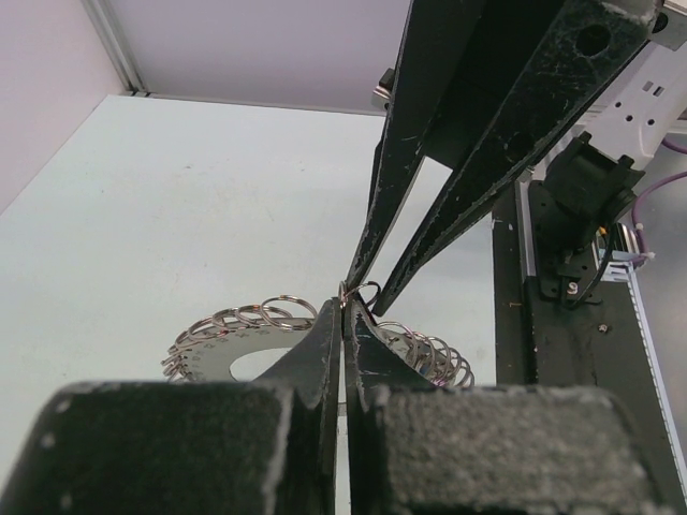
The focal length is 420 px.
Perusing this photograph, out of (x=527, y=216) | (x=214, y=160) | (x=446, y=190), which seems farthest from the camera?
(x=214, y=160)

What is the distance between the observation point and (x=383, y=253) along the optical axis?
1.792ft

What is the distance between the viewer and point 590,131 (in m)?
0.427

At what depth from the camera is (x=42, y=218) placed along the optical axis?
0.602m

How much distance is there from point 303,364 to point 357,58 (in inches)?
29.18

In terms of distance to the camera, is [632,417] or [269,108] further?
[269,108]

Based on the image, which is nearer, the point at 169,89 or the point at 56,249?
the point at 56,249

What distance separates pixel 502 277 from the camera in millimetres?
523

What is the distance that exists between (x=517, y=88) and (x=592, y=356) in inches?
16.46

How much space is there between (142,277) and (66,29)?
1.530ft

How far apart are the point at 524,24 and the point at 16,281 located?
0.644 meters

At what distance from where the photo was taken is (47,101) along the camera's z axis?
26.02 inches

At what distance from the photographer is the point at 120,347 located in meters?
0.479

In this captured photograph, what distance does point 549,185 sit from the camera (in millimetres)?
472

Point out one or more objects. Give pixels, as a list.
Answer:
- keyring [215,347]

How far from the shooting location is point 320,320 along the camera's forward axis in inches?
4.85

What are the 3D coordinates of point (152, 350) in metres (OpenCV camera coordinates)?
(-0.222, 0.102, 0.476)

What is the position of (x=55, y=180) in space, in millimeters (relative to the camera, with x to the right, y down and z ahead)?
(-456, -125, 648)
